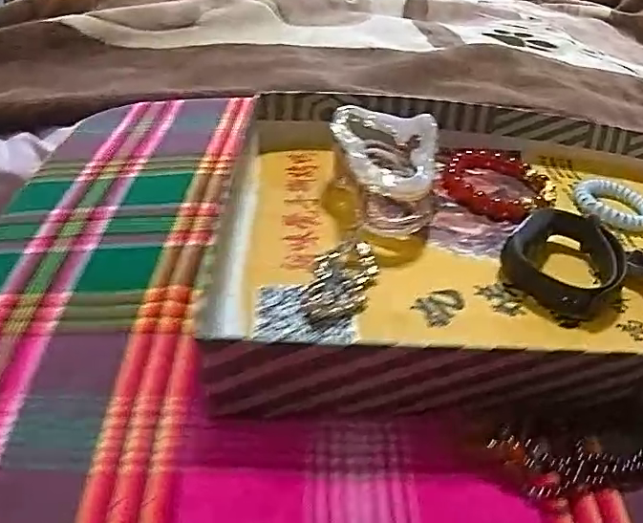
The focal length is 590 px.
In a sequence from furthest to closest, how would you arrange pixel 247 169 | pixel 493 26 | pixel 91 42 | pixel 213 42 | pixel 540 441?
pixel 493 26 → pixel 213 42 → pixel 91 42 → pixel 247 169 → pixel 540 441

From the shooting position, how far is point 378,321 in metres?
0.23

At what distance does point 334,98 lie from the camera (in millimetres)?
360

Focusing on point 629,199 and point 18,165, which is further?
point 18,165

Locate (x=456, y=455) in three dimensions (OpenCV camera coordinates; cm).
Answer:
(4.3, 6.2, 17.7)

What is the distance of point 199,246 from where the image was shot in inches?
10.77

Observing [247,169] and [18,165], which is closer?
[247,169]

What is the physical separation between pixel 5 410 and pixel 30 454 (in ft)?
0.09

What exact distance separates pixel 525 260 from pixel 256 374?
0.417ft

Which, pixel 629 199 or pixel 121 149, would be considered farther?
pixel 121 149

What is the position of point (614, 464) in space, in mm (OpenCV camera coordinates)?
(97, 64, 169)

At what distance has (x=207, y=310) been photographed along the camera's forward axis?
192 mm

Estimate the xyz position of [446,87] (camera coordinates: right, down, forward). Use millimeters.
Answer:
(134, -205, 647)

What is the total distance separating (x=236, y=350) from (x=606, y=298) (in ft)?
0.52

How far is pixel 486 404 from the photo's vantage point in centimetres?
18.5

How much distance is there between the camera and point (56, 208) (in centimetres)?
30.9

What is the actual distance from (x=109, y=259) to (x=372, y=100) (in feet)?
0.61

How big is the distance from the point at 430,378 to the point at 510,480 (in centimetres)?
4.2

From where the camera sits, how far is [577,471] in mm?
165

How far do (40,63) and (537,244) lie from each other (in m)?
0.60

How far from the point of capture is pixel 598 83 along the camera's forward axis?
31.88 inches

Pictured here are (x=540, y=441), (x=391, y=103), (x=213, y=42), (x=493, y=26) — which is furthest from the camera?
(x=493, y=26)

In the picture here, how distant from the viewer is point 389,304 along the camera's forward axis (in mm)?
234
